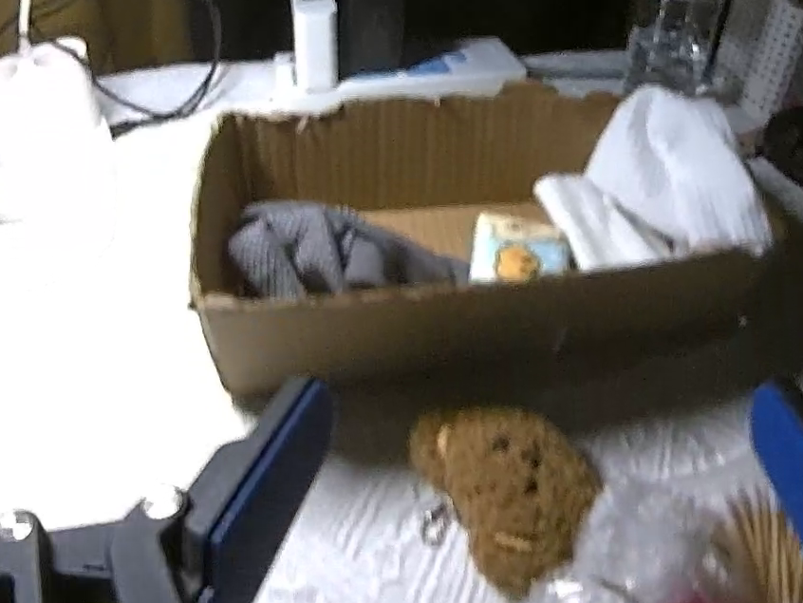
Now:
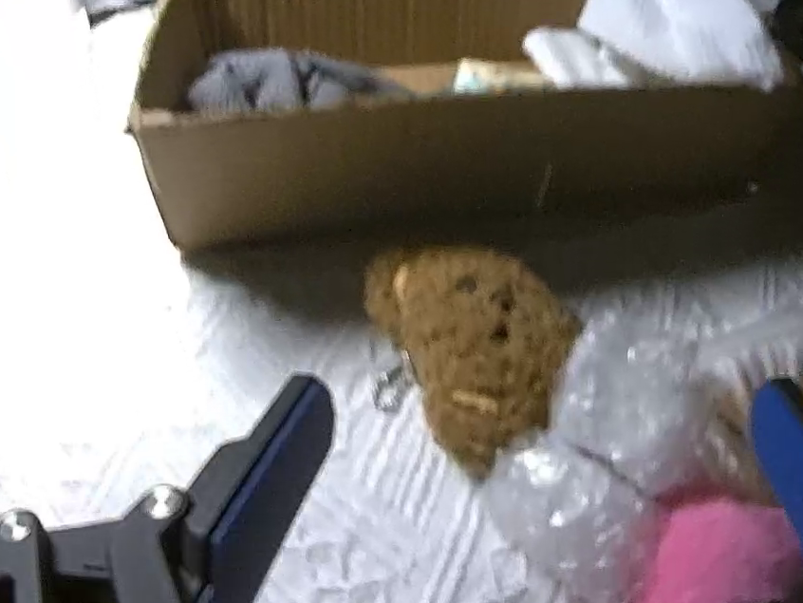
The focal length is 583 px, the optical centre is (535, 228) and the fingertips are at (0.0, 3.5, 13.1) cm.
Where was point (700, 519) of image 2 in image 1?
out of view
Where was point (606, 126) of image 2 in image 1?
[616, 295]
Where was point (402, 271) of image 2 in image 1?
[444, 431]
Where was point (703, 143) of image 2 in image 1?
[699, 296]
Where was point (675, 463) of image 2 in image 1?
[676, 592]
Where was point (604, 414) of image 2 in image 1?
[620, 556]
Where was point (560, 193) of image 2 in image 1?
[572, 340]
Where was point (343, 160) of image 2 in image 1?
[387, 333]
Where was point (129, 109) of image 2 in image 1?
[188, 285]
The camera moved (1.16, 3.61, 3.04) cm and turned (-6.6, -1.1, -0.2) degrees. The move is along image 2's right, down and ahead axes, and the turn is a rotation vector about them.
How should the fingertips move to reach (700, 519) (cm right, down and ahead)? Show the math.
In image 1: out of view, so can't triangulate
Depth: about 12.9 cm
Right of the camera: about 4.1 cm
Down from the camera: about 7.3 cm
Offset = (right, down, depth) - fingertips = (4.1, 7.3, 12.9) - (0.0, 3.5, 13.1) = (4.1, 3.8, -0.2) cm
Is that point where the fingertips would close? no
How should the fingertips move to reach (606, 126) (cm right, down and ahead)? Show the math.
In image 1: (616, 295)
Lens distortion: small
With the camera's turn undone = (616, 295) rotated by (6.6, 1.1, 0.2) degrees = (627, 228)
Shift in y = 228 - 126 = 102 px
Pixels from centre = 228 - 228 = 0 px
Depth = (focal length * move down - pixels from centre * move ahead) / shift = (583 * 3.61 - 0 * 3.04) / 102 = (2104.63 - 0) / 102 = 2104.63 / 102 = 20.6 cm
Right of the camera = (x - centre x) * depth / focal length = (606 - 535) * 20.6 / 583 = 2.5 cm
Down from the camera = (y - centre y) * depth / focal length = (126 - 228) * 20.6 / 583 = -3.6 cm
Offset = (right, down, depth) - fingertips = (2.5, -3.6, 20.6) - (0.0, 3.5, 13.1) = (2.5, -7.1, 7.5) cm
Is that point where the fingertips would close? no
